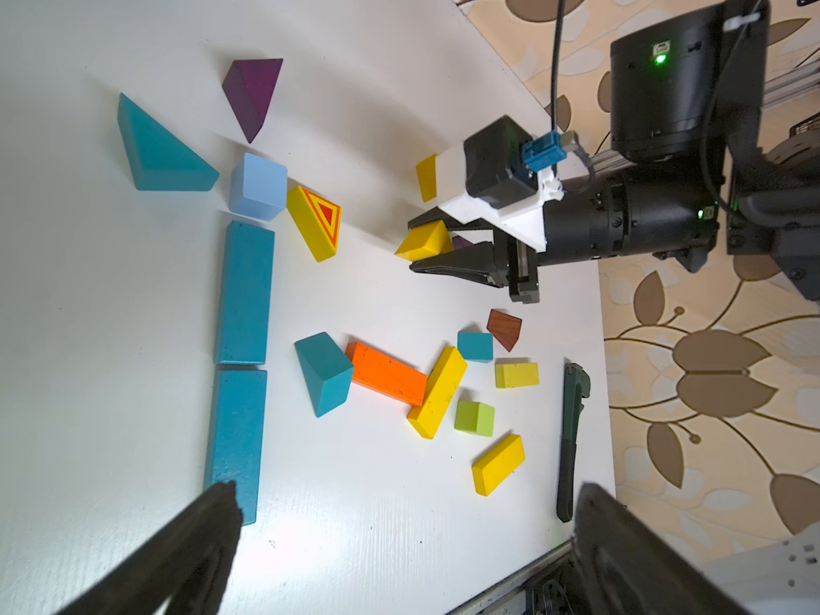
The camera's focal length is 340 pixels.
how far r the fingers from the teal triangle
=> 21.1 centimeters from the fingertips.
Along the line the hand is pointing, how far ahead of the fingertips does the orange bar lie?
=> Looks like 18.0 centimeters.
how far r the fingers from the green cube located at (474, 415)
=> roughly 28.3 centimeters
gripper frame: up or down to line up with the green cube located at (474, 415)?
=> To aim directly at the green cube located at (474, 415), the end effector must shift, in its own frame, down.
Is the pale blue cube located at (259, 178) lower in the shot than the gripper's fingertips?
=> No.
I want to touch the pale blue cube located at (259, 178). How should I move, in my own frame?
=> 9.9 centimeters left, 5.6 centimeters up and 18.0 centimeters forward, gripper frame.
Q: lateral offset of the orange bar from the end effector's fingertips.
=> 2.1 centimeters left or so.
